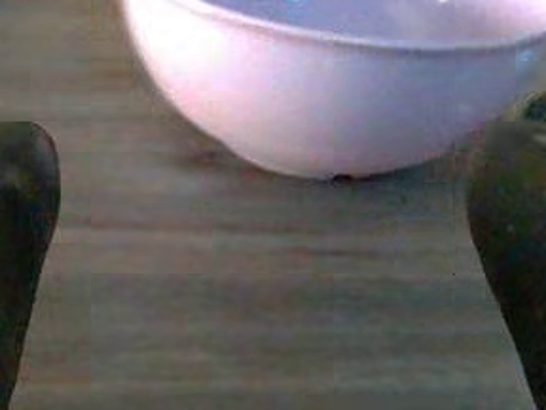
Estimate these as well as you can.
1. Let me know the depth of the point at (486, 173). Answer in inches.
About 3.9 inches from the camera.
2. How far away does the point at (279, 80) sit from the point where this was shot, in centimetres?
It's 20.2 centimetres away.
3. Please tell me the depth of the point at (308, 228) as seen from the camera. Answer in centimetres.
The camera is 24.7 centimetres from the point at (308, 228).
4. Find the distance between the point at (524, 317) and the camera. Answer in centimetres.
8.7 centimetres.
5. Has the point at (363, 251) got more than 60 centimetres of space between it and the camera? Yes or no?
no
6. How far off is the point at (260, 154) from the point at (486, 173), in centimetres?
My estimate is 13.4 centimetres.
